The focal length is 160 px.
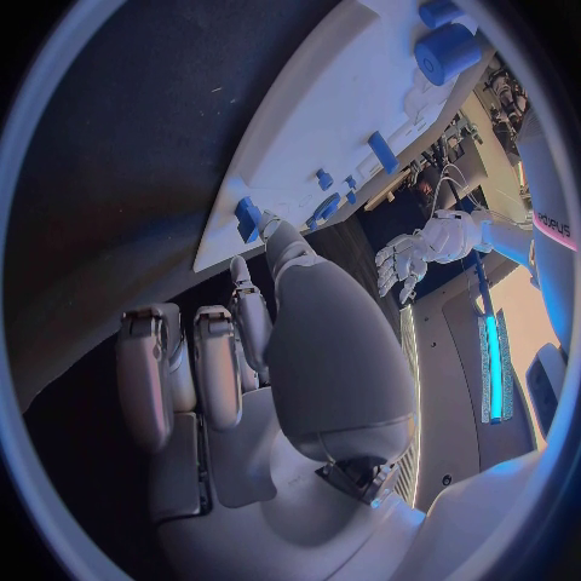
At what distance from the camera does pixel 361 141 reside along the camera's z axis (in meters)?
0.12

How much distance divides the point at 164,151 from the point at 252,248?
0.20 m

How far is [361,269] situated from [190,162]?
1.79m

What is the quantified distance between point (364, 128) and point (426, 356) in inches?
85.68

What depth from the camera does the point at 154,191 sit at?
6.6 cm

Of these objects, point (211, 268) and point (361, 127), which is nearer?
point (361, 127)

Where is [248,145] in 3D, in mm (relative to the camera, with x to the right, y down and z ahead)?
(-22, -67, 79)

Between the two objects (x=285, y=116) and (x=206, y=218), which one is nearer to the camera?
(x=285, y=116)

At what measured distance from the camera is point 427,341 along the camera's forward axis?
155.2 centimetres

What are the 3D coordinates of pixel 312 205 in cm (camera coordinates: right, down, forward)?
(4.4, -11.2, 25.2)

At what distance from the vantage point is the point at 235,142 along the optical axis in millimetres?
80

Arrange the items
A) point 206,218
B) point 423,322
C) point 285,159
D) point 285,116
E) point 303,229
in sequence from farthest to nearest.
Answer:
1. point 423,322
2. point 303,229
3. point 206,218
4. point 285,159
5. point 285,116

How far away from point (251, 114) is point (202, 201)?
58 mm

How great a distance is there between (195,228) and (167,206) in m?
0.04

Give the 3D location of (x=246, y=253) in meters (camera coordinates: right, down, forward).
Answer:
(-0.064, -0.048, 0.255)

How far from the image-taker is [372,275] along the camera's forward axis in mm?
1892

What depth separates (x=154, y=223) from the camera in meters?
0.08

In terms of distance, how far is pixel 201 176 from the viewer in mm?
84

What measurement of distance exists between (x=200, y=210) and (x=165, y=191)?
0.114 ft

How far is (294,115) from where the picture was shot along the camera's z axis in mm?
63

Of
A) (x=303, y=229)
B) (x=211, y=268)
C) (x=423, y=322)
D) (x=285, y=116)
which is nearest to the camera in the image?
(x=285, y=116)

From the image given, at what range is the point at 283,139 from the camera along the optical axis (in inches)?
2.92

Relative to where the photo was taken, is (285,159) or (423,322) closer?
(285,159)
